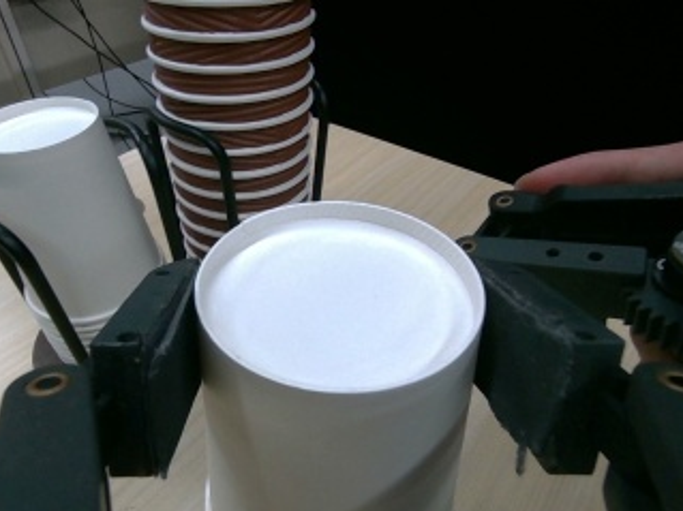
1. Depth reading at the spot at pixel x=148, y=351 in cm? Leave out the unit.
6.8
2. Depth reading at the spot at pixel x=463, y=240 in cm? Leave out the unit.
15.0
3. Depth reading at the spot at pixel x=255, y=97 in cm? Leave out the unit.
22.1
